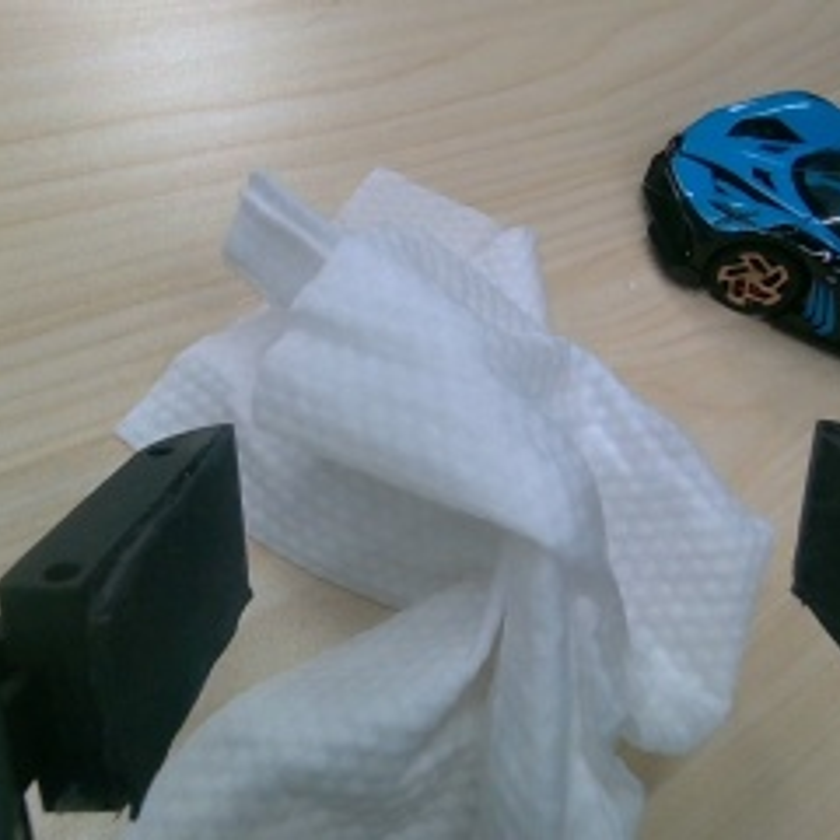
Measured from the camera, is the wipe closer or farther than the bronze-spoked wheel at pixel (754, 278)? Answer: closer
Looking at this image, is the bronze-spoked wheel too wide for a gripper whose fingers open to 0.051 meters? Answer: no
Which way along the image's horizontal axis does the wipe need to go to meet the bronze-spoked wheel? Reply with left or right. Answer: right
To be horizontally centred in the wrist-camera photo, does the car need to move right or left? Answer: left
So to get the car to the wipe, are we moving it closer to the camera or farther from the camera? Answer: closer
